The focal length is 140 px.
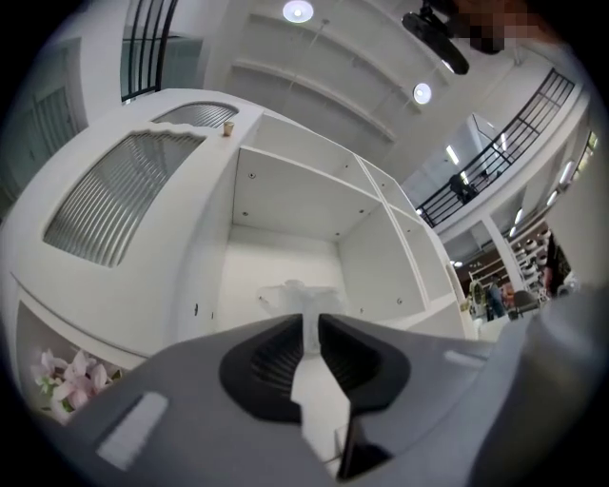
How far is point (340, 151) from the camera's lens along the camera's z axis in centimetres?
54.7

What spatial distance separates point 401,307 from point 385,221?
0.230m

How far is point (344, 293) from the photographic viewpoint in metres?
0.466

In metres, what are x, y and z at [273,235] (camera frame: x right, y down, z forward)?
(-0.108, -0.024, 0.458)

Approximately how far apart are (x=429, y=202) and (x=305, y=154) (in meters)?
4.744

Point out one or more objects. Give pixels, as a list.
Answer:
- pack (297, 297)

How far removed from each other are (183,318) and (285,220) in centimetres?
35.9

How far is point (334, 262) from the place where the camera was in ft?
1.682

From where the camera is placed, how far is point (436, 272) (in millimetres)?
426

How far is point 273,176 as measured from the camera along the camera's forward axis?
0.295 meters

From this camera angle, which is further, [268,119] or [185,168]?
[268,119]

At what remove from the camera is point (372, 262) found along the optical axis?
392 mm

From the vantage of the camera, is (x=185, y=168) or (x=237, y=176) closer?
(x=185, y=168)

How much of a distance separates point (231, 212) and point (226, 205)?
0.307 feet

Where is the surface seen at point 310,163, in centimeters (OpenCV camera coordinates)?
(1.6, -35.0, 58.2)

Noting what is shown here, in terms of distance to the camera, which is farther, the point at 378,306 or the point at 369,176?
the point at 369,176

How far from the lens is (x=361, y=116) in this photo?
3.133 metres

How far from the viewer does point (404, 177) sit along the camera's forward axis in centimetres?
397.4
